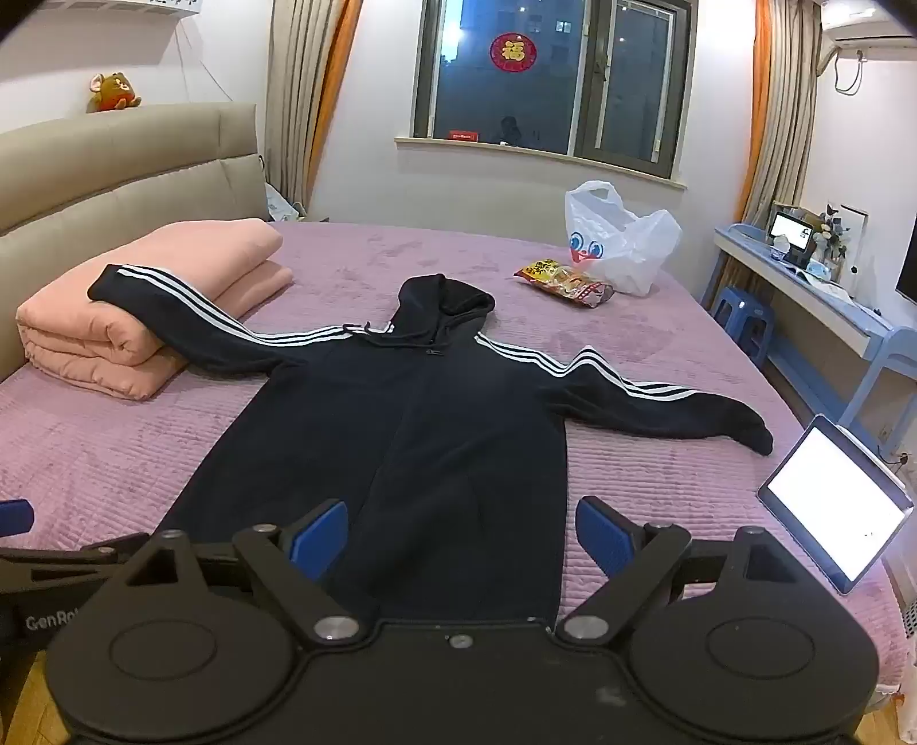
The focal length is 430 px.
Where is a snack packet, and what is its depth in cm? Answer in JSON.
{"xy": [549, 275], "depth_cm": 115.8}
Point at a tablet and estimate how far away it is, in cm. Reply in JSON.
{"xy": [810, 492], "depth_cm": 47.6}
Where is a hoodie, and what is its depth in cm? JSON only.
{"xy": [424, 423], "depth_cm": 64.3}
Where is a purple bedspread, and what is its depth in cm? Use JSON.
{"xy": [100, 466], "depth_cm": 47.6}
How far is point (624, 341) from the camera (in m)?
0.973
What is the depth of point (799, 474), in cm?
49.9
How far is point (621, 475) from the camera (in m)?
0.581
